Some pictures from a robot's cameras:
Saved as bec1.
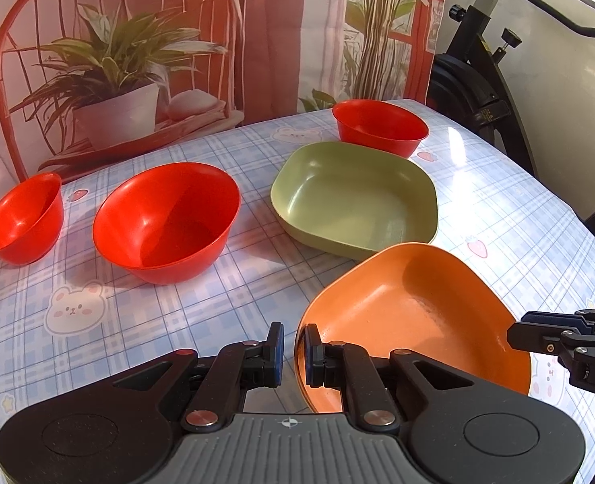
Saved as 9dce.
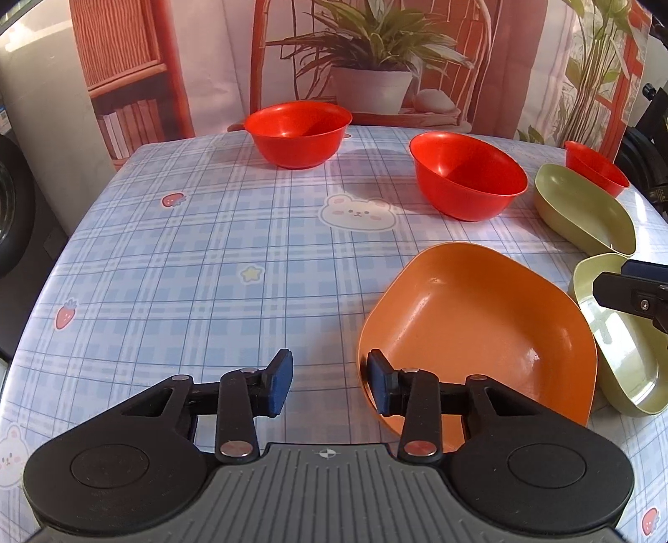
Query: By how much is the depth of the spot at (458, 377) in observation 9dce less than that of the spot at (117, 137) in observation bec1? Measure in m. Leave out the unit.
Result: 0.236
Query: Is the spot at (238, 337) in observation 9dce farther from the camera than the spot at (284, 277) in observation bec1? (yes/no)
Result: no
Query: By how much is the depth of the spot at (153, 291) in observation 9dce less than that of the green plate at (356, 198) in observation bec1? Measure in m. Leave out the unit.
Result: 0.075
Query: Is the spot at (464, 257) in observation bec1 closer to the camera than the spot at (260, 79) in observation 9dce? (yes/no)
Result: yes
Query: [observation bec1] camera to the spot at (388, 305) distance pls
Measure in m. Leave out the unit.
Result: 0.192
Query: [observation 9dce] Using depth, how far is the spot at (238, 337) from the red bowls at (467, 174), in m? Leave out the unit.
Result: 0.277
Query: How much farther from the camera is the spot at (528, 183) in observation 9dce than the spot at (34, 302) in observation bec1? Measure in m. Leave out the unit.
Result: 0.131
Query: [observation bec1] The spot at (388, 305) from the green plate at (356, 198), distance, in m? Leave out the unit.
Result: 0.133
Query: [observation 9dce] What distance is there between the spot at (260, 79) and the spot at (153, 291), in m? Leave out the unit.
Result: 0.411
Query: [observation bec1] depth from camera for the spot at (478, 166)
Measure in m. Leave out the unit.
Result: 0.375
